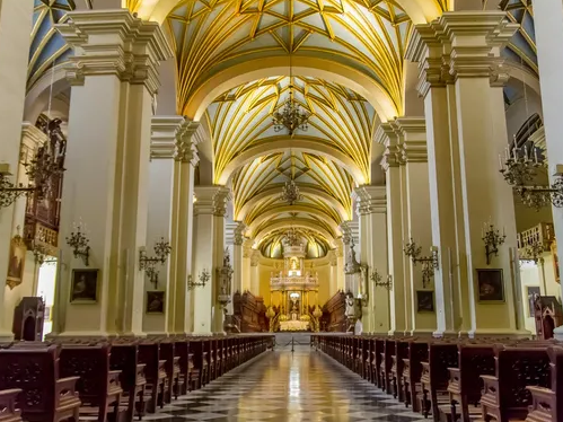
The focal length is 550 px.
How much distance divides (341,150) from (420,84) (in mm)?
12884

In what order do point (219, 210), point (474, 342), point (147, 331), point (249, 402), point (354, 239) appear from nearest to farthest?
1. point (474, 342)
2. point (249, 402)
3. point (147, 331)
4. point (219, 210)
5. point (354, 239)

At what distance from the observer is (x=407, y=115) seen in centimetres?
1437

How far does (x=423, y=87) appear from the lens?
10130mm

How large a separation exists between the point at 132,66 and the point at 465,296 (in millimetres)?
7007

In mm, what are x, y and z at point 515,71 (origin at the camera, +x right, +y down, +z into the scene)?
(6345, -3785, 14826)

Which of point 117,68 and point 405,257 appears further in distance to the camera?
point 405,257

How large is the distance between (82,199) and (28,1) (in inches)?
149

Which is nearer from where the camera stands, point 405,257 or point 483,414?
point 483,414

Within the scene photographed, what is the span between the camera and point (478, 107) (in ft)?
29.4

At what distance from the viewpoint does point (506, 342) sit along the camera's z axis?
15.0 ft

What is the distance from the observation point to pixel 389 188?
48.1ft

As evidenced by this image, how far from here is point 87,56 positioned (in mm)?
9590

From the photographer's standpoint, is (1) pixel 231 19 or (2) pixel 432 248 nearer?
(2) pixel 432 248

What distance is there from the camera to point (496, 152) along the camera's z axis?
8740 mm

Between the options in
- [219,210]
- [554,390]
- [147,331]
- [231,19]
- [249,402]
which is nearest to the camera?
[554,390]

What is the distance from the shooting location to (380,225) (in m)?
19.5

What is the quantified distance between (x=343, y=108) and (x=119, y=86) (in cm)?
1234

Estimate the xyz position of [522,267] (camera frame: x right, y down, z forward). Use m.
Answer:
(8.55, 2.02, 19.27)

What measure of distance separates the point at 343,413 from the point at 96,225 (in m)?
5.01

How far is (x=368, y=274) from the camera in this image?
1904 cm

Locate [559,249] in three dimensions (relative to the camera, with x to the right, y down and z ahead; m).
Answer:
(2.73, 0.38, 5.34)

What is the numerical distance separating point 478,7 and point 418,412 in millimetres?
7181
